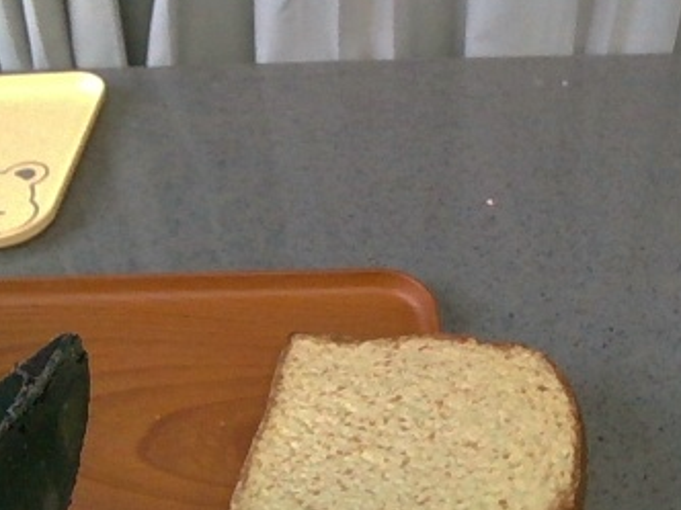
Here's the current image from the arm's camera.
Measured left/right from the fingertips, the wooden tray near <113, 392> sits 132mm left.
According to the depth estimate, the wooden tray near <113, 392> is 410mm from the camera.
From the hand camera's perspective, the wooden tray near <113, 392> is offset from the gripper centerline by 229mm down.
